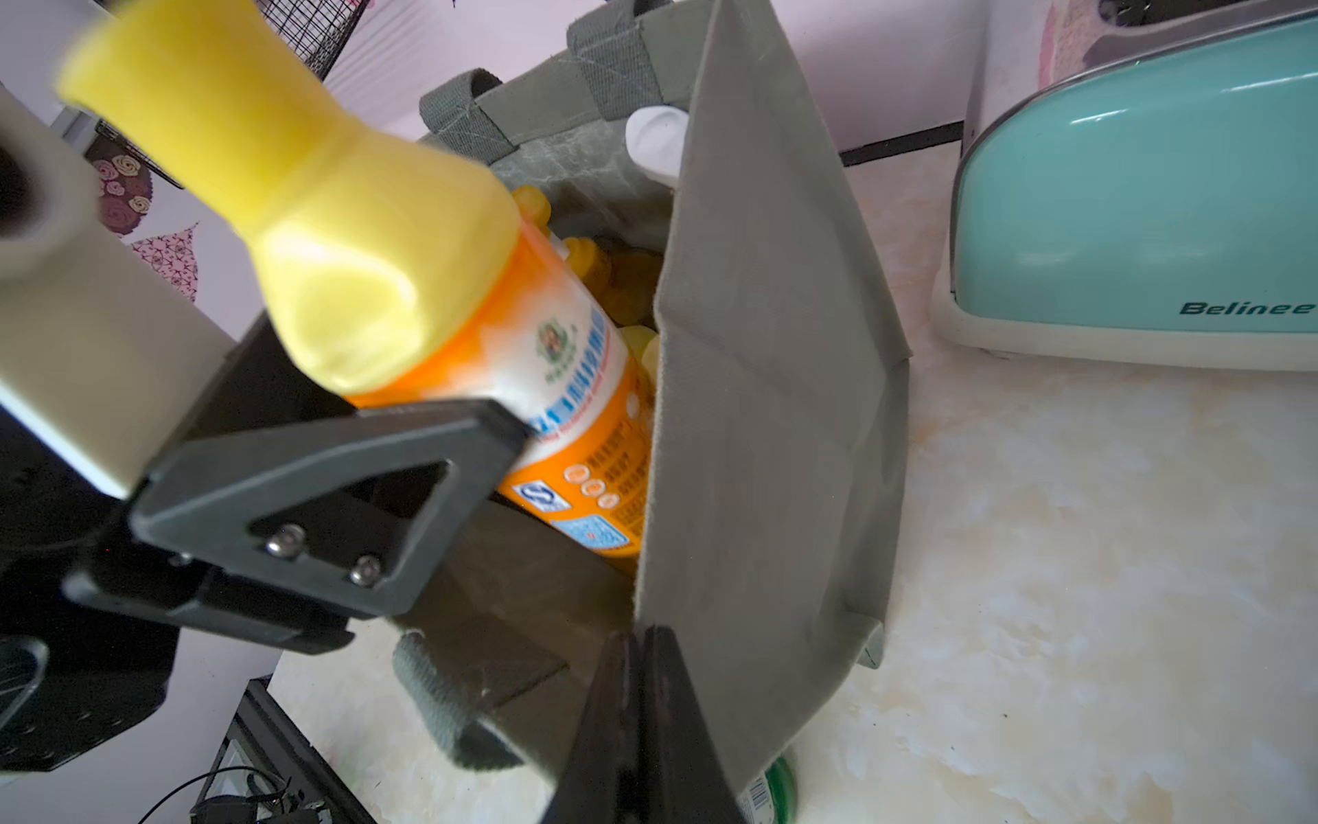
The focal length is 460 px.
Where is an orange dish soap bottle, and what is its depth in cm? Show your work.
Location: (423, 296)
Edges: (305, 373), (458, 156)
Span in the image = √((458 − 305)² + (373 − 156)²) = 266 px
Real span ≈ 5.0 cm
Depth = focal length × real span ÷ span in the image = 460 × 5.0 ÷ 266 = 8.6 cm
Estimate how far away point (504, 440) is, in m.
0.103
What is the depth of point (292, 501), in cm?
10.6
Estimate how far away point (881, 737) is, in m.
0.296
